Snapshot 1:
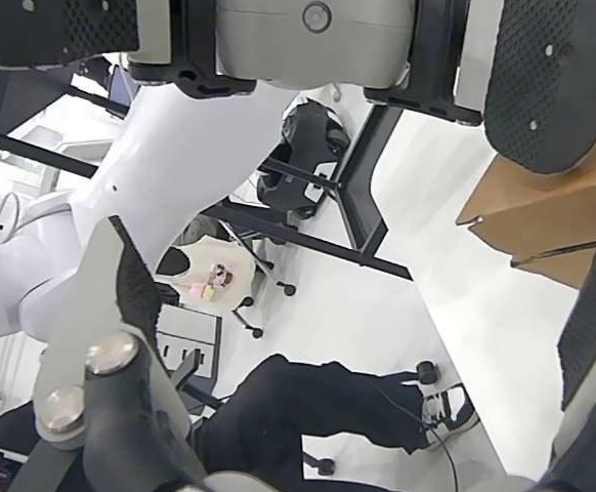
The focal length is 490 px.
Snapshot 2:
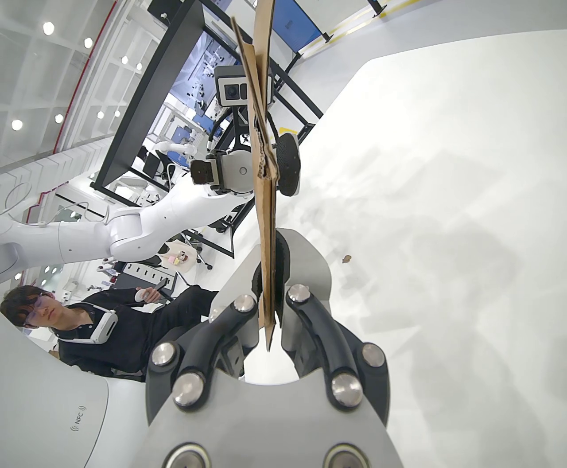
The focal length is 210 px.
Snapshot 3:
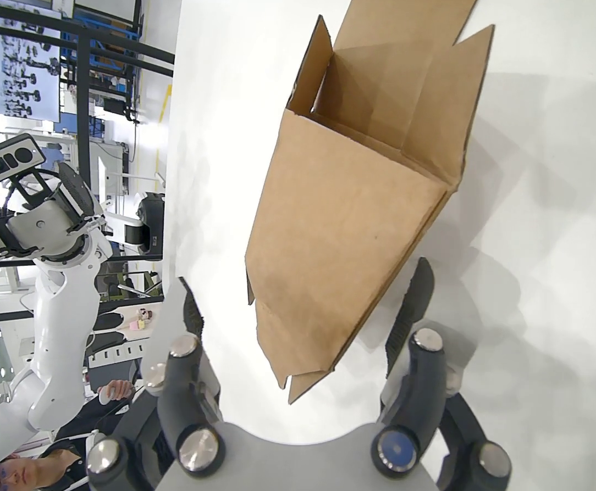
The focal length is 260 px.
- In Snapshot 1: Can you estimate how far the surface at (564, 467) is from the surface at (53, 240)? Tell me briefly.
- It's about 41.3 centimeters.
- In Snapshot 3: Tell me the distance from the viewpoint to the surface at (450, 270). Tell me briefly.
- Estimated at 12.1 centimeters.
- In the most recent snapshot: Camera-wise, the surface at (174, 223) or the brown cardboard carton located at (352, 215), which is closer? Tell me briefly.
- The brown cardboard carton located at (352, 215) is closer.
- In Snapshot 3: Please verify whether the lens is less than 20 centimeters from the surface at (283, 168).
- Yep
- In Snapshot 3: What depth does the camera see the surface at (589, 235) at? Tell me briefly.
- I'd say 8.2 centimeters.
